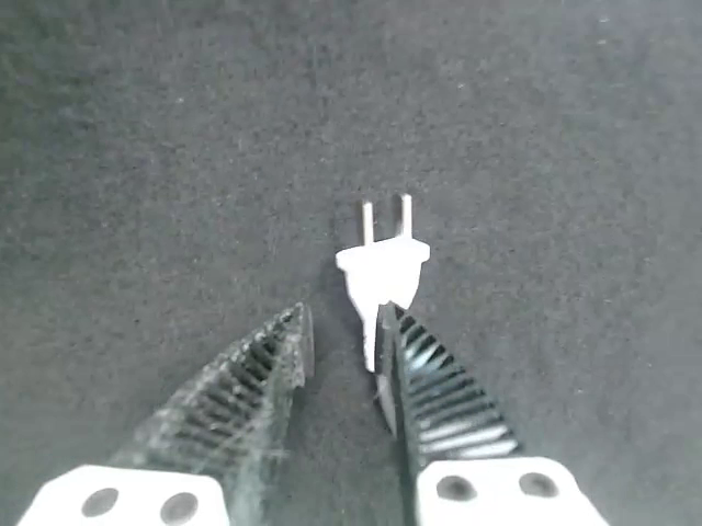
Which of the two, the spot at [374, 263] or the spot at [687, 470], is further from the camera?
Of the spot at [374, 263] and the spot at [687, 470], the more distant from the viewpoint is the spot at [687, 470].
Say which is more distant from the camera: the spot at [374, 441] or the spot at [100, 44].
Of the spot at [374, 441] and the spot at [100, 44], the more distant from the viewpoint is the spot at [374, 441].
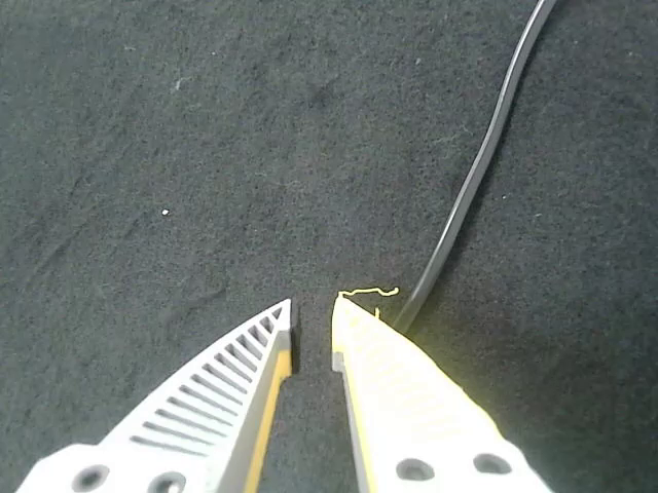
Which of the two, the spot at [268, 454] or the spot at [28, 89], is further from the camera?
Of the spot at [268, 454] and the spot at [28, 89], the more distant from the viewpoint is the spot at [28, 89].
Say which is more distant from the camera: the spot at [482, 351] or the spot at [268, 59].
Of the spot at [482, 351] and the spot at [268, 59], the more distant from the viewpoint is the spot at [268, 59].
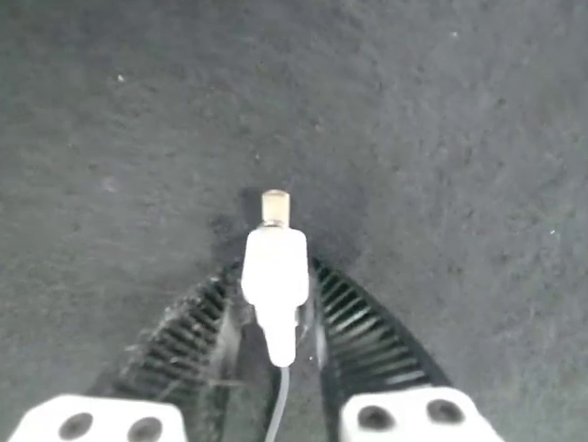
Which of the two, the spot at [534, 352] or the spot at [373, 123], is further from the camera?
Of the spot at [534, 352] and the spot at [373, 123], the more distant from the viewpoint is the spot at [534, 352].
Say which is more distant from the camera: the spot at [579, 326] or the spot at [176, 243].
Of the spot at [579, 326] and the spot at [176, 243], the more distant from the viewpoint is the spot at [579, 326].
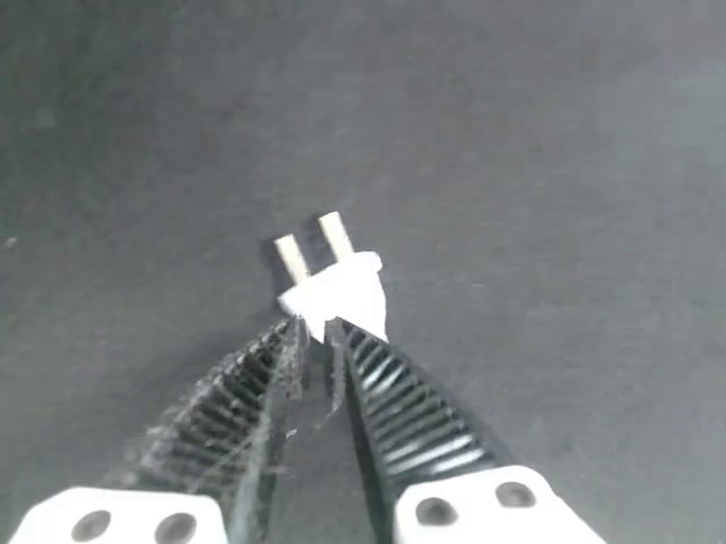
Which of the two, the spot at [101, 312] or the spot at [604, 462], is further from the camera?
Of the spot at [101, 312] and the spot at [604, 462], the more distant from the viewpoint is the spot at [604, 462].
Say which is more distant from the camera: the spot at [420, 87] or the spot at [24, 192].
Of the spot at [420, 87] and the spot at [24, 192], the more distant from the viewpoint is the spot at [420, 87].
